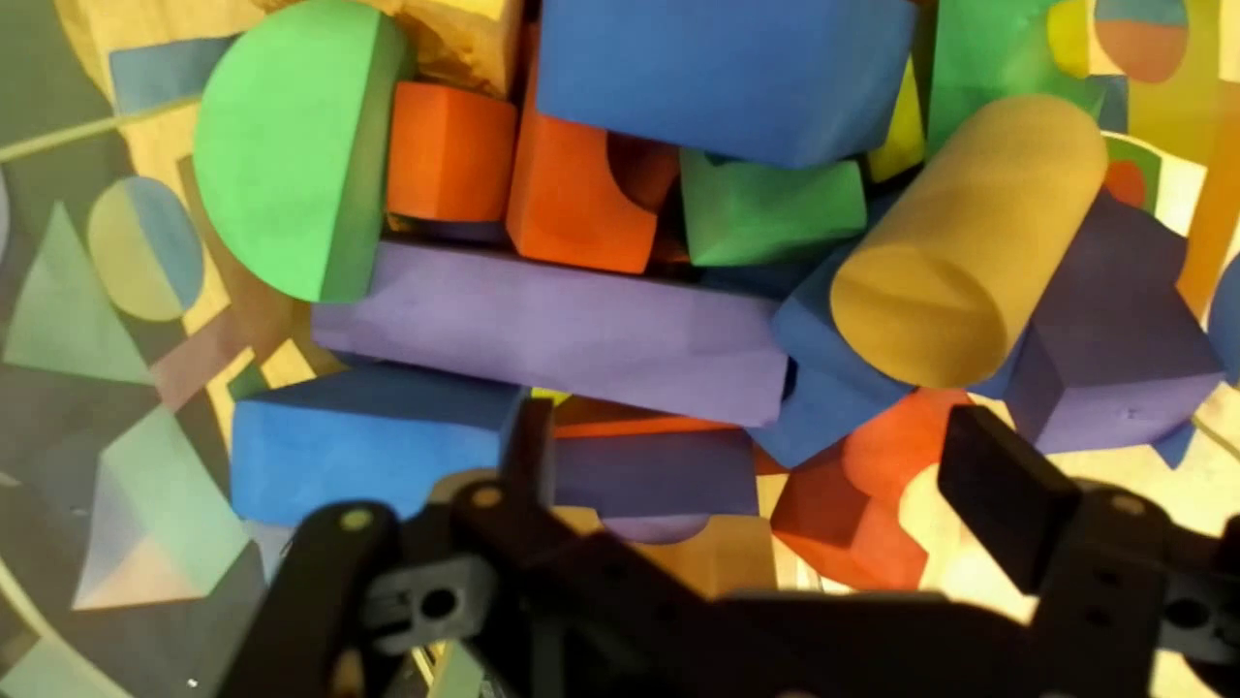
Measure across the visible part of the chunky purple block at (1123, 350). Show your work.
Physical span ≈ 6.6 cm
Endpoints: (1068, 451), (1185, 240)
Span in pixels = √((1185 - 1068)² + (451 - 240)²) = 241 px
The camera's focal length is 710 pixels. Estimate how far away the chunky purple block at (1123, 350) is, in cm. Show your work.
Depth = focal length · physical span / span in pixels = 710 · 6.6 / 241 = 19.4 cm
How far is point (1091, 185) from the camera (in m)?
0.175
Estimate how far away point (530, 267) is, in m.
0.217
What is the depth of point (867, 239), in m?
0.160
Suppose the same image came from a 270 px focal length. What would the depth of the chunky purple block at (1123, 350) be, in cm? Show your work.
Depth = focal length · physical span / span in pixels = 270 · 6.6 / 241 = 7.4 cm
